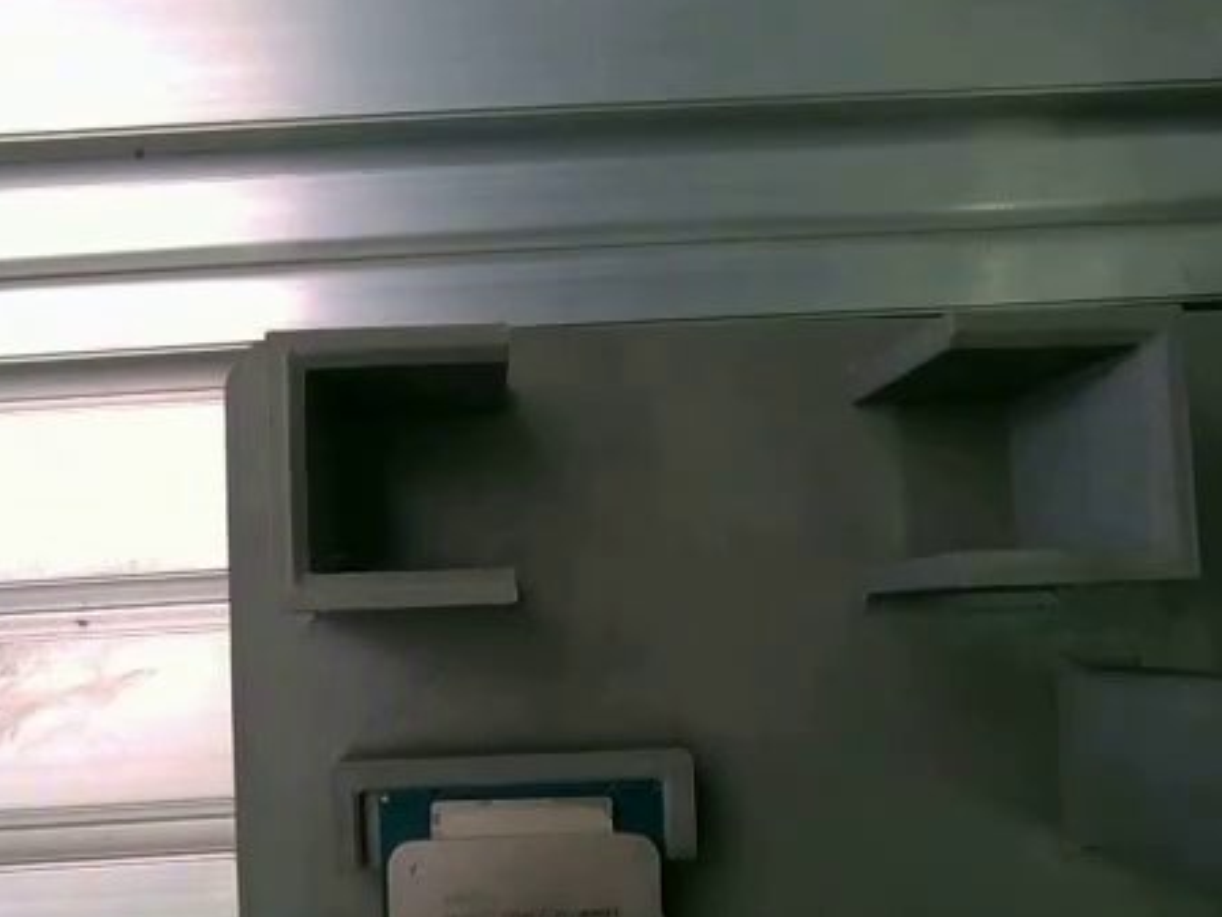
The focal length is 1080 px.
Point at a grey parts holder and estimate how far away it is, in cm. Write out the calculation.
Position in the image: (1046, 474)
Edge pixels: (900, 458), (1188, 440)
Span in the image = √((1188 − 900)² + (458 − 440)²) = 289 px
Actual span ≈ 4.6 cm
Depth = focal length × actual span / span in the image = 1080 × 4.6 / 289 = 17.2 cm
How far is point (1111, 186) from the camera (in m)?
0.20
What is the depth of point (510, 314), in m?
0.19
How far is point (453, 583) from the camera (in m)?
0.14
